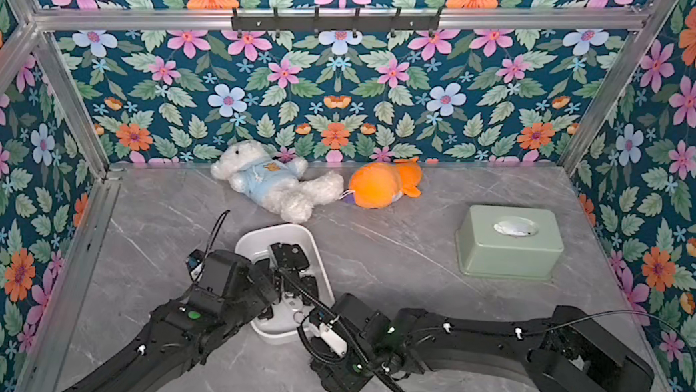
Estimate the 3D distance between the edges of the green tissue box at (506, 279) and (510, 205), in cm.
15.5
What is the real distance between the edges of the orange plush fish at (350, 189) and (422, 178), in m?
0.183
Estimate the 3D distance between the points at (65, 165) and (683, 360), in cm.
132.1
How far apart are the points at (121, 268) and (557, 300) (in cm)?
91.0
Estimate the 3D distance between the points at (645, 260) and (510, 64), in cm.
49.0
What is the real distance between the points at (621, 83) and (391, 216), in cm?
56.0
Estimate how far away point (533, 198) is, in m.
1.168
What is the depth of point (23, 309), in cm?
96.8
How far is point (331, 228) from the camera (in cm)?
111.5
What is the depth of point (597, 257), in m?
1.057
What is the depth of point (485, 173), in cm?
123.1
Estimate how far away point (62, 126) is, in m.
1.107
